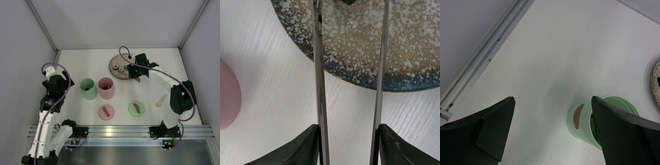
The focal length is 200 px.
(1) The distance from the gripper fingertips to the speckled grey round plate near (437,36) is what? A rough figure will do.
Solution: Approximately 14 centimeters.
